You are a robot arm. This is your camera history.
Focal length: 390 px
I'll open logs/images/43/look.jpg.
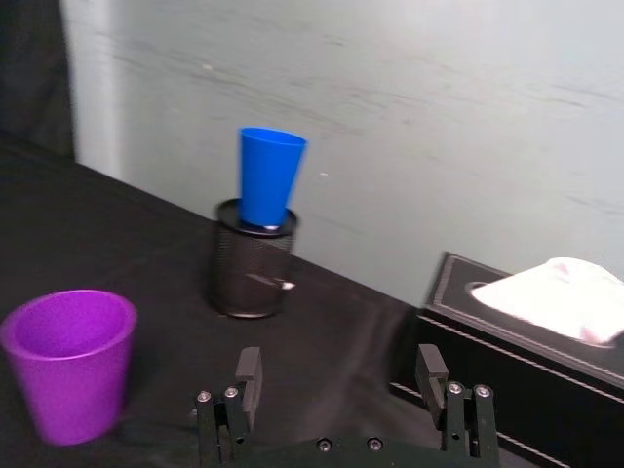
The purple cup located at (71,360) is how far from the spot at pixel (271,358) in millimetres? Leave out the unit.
178
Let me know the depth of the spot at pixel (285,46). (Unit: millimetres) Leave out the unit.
728
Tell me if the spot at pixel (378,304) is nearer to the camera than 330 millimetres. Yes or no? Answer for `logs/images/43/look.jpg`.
no
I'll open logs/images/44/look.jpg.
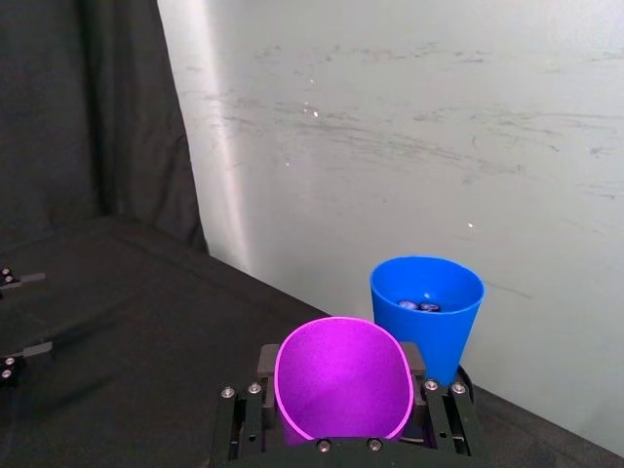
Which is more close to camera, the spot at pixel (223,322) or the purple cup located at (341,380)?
purple cup located at (341,380)
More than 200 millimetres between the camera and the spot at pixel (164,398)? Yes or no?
yes
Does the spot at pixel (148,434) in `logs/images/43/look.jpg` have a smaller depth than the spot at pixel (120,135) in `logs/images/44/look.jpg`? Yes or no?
yes
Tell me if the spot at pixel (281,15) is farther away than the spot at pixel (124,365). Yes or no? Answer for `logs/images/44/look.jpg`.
yes
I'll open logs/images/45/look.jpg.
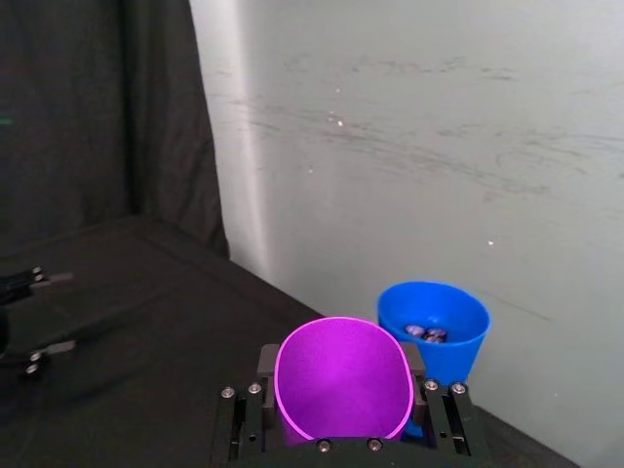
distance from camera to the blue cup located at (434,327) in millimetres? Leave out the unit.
253
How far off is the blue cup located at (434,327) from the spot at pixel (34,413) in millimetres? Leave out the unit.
384
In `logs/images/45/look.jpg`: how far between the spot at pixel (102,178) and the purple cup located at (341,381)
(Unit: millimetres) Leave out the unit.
744
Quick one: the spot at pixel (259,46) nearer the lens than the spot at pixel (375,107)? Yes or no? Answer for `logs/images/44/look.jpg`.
no
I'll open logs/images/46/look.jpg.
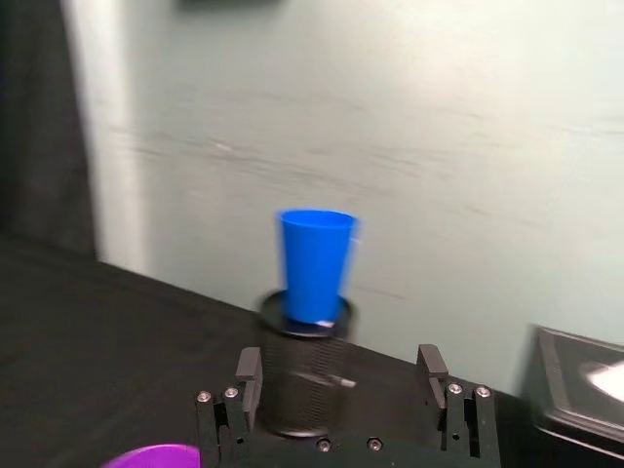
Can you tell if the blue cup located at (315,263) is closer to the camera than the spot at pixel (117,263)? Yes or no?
yes
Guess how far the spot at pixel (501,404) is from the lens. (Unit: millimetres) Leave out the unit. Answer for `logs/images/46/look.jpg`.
371
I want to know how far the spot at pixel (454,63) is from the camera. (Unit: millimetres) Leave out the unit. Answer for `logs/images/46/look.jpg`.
575
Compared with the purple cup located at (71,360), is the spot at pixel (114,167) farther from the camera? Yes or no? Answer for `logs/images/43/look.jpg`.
yes
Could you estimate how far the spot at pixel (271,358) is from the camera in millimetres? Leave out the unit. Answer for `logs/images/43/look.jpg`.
346
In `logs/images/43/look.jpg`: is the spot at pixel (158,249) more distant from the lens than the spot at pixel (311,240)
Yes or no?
no
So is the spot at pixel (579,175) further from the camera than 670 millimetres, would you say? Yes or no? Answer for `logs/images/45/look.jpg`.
no
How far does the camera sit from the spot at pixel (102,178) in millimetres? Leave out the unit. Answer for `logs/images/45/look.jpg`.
751
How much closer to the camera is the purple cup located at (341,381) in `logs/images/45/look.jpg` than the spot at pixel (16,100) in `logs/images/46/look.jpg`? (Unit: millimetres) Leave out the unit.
592
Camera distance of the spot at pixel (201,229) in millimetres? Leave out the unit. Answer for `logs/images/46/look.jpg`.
907
